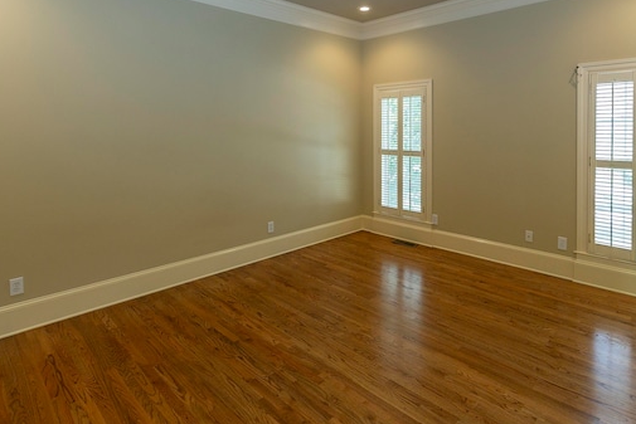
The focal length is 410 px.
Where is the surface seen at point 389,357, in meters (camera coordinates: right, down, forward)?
(0.49, 0.98, 2.75)

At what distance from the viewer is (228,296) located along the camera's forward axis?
3844mm

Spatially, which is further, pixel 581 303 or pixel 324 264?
pixel 324 264

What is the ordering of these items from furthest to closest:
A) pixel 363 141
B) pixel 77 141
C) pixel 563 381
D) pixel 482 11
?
pixel 363 141, pixel 482 11, pixel 77 141, pixel 563 381

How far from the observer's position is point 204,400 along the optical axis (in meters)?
2.38

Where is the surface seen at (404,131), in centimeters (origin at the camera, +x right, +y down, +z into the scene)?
(115, -106, 531)

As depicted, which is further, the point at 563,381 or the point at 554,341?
the point at 554,341

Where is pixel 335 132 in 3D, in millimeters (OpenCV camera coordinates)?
(246, -1085, 5543)

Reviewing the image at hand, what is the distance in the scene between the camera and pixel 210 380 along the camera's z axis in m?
2.57

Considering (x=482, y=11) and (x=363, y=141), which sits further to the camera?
(x=363, y=141)

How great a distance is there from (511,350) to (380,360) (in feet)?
3.02

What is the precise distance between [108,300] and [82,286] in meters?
0.25

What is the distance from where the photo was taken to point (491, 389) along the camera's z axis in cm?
239

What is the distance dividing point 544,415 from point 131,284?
339cm

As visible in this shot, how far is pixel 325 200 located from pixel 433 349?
3.00 meters

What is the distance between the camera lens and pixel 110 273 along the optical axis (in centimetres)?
373

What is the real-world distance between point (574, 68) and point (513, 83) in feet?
1.97

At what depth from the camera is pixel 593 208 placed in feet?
12.4

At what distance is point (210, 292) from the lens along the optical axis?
3948 millimetres

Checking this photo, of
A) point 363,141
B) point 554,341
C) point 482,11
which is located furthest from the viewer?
point 363,141

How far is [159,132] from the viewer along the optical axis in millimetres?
3890

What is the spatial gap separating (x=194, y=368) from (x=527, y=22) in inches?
172

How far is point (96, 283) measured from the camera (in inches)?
144
